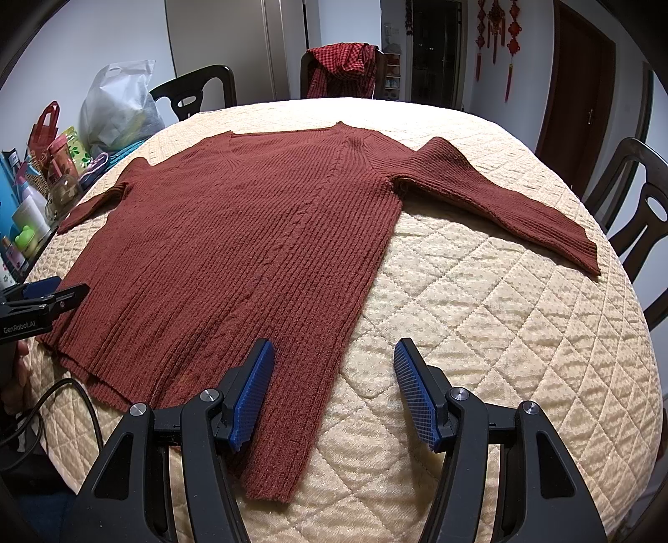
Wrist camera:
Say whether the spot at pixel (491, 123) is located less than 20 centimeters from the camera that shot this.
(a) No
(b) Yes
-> a
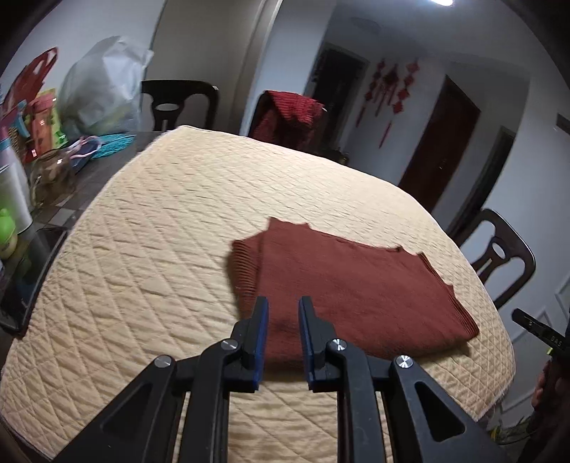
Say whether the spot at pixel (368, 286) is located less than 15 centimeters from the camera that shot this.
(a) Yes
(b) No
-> b
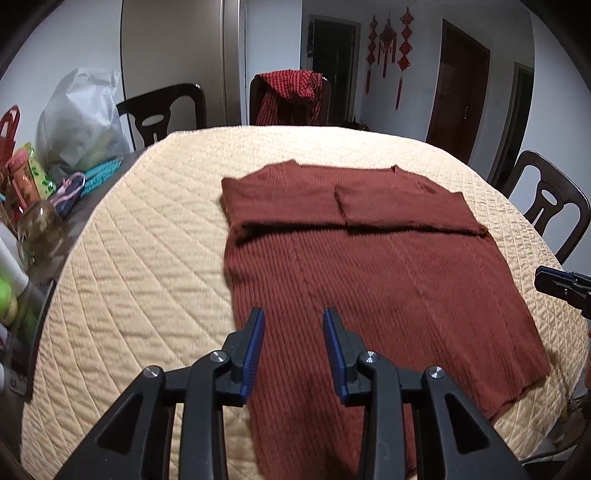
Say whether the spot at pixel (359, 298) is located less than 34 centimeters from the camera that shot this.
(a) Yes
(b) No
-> a
